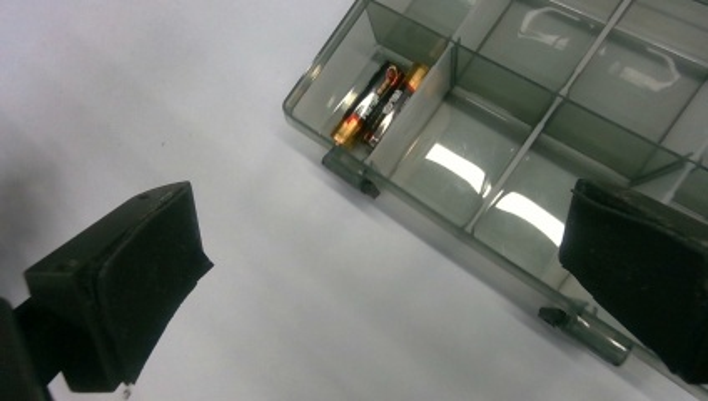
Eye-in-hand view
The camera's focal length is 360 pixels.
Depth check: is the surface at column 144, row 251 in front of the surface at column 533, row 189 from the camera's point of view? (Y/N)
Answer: Y
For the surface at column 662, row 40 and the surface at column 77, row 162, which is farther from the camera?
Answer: the surface at column 77, row 162
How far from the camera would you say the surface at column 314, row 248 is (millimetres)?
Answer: 196 mm
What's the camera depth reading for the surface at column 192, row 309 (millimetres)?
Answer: 207 mm
